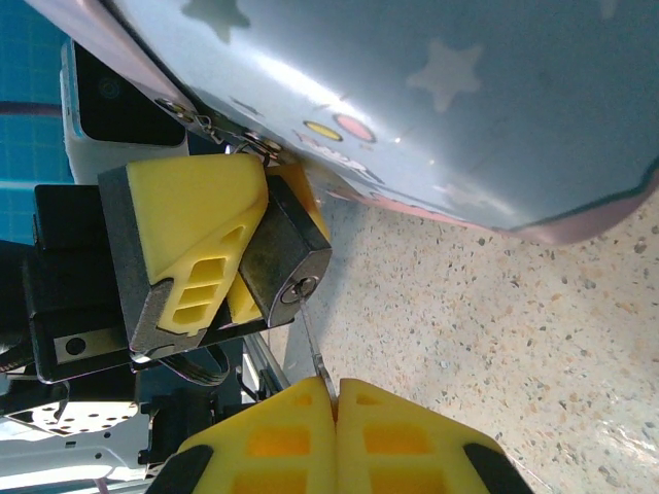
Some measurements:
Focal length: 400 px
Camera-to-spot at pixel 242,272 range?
About 118 mm from the camera.
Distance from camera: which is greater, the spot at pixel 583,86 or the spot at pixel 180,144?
the spot at pixel 180,144
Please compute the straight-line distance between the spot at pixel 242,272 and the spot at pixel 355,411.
Just about 58 mm.
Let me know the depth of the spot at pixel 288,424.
It's about 72 mm away.
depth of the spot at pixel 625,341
Estimated at 113 mm.
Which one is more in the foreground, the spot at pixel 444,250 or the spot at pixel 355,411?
The spot at pixel 355,411 sits closer.
